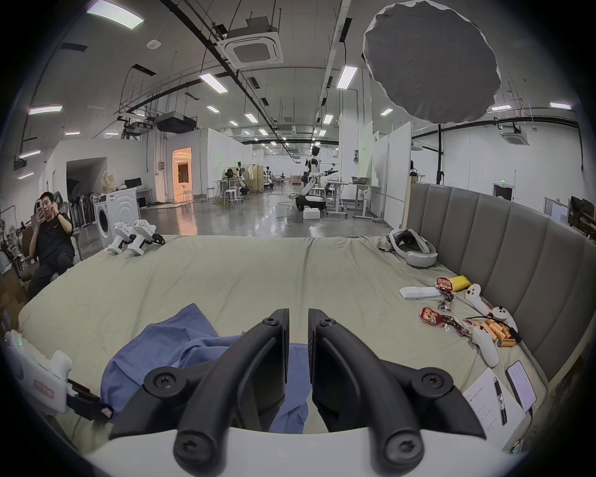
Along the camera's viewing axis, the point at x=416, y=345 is 298 millimetres out.
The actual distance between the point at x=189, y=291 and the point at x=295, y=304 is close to 336 millimetres.
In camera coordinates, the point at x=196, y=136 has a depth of 5641 millimetres.
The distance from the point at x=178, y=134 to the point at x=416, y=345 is 8797 millimetres.
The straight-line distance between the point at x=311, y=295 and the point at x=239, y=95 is 7606 millimetres.
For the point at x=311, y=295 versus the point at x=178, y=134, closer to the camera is the point at x=311, y=295.
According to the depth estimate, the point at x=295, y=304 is 461 millimetres from the camera.
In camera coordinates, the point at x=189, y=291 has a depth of 475 millimetres.
